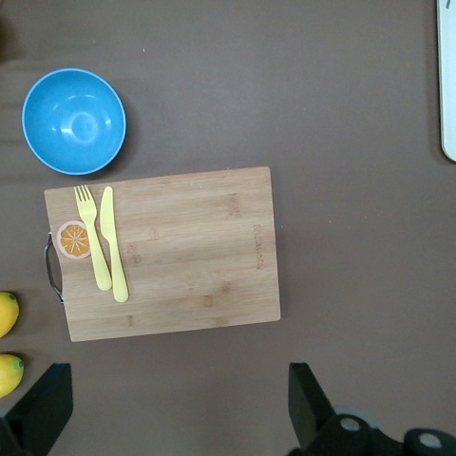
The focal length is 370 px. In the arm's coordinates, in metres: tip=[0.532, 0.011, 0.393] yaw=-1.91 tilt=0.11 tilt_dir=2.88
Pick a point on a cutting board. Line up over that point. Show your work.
Cutting board: pixel (196, 233)
Spot straight below the gripper: (195, 222)
Offset right in the picture: about 0.001 m
Offset up in the picture: about -0.017 m
Picture right, in the arm's axes = (cos(yaw), sin(yaw)) = (cos(-1.91), sin(-1.91)) = (-0.333, -0.943)
Picture up, in the arm's axes = (-sin(yaw), cos(yaw)) = (0.943, -0.333)
Move = offset right * picture right + offset up * picture up = 0.001 * (-0.333, -0.943) + (-0.017) * (0.943, -0.333) = (-0.016, 0.005) m
Goal = tip + move = (0.532, 0.011) + (-0.016, 0.005) = (0.516, 0.016) m
Distance to move = sqrt((-0.016)^2 + 0.005^2) = 0.017 m
Lined up before the move (within 0.02 m)? 0.017 < 0.02, so yes
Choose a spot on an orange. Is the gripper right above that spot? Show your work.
Orange: pixel (73, 242)
Spot straight below the gripper: (195, 222)
Offset right in the picture: about -0.179 m
Offset up in the picture: about -0.025 m
Picture right, in the arm's axes = (cos(yaw), sin(yaw)) = (cos(-1.91), sin(-1.91)) = (-0.333, -0.943)
Picture up, in the arm's axes = (-sin(yaw), cos(yaw)) = (0.943, -0.333)
Move = offset right * picture right + offset up * picture up = -0.179 * (-0.333, -0.943) + (-0.025) * (0.943, -0.333) = (0.036, 0.177) m
Goal = tip + move = (0.532, 0.011) + (0.036, 0.177) = (0.568, 0.188) m
Distance to move = sqrt(0.036^2 + 0.177^2) = 0.181 m
Lined up (within 0.02 m)? 0.181 >= 0.02, so no
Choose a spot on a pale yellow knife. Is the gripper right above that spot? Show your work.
Pale yellow knife: pixel (107, 213)
Spot straight below the gripper: (195, 222)
Offset right in the picture: about -0.127 m
Offset up in the picture: about 0.017 m
Picture right, in the arm's axes = (cos(yaw), sin(yaw)) = (cos(-1.91), sin(-1.91)) = (-0.333, -0.943)
Picture up, in the arm's axes = (-sin(yaw), cos(yaw)) = (0.943, -0.333)
Move = offset right * picture right + offset up * picture up = -0.127 * (-0.333, -0.943) + 0.017 * (0.943, -0.333) = (0.058, 0.114) m
Goal = tip + move = (0.532, 0.011) + (0.058, 0.114) = (0.590, 0.125) m
Distance to move = sqrt(0.058^2 + 0.114^2) = 0.128 m
Lined up (within 0.02 m)? 0.128 >= 0.02, so no
